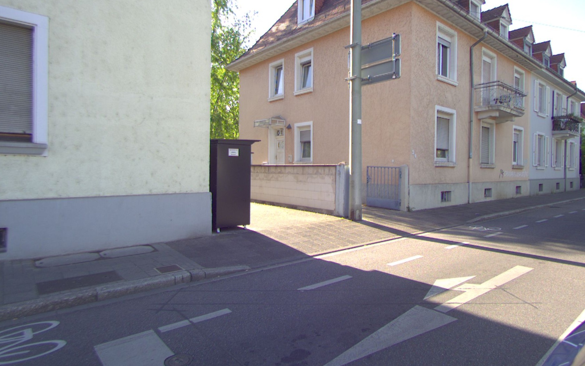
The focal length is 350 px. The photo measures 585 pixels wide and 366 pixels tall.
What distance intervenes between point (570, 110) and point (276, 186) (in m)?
21.8

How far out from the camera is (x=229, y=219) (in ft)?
25.0

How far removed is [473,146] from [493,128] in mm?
2957

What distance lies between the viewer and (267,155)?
1879 centimetres

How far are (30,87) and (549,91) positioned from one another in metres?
26.8

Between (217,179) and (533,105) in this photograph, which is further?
(533,105)

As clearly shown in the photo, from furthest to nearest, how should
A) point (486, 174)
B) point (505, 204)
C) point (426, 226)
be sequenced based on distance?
point (486, 174) > point (505, 204) > point (426, 226)

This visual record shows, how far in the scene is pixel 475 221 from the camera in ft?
34.1

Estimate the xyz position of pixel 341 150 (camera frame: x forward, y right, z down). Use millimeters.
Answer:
(14563, 2089, -1314)

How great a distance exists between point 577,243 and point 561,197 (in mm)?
13833

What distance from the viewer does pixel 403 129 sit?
40.2 feet

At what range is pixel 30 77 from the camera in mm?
5397

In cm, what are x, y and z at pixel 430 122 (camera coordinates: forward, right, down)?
(1279, 516, -217)

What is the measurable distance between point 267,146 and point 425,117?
28.9 ft

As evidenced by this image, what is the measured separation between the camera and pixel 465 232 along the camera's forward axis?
28.0 ft

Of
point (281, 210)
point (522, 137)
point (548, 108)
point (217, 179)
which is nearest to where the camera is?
point (217, 179)

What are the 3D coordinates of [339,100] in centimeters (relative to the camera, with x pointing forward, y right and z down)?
(1455, 202, -338)

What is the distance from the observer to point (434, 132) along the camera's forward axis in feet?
42.5

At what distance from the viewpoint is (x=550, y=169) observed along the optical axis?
2264 centimetres

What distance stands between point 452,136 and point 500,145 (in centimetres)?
480

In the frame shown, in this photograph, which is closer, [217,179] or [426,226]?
[217,179]

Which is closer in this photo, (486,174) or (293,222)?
(293,222)

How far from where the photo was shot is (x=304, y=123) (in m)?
16.3
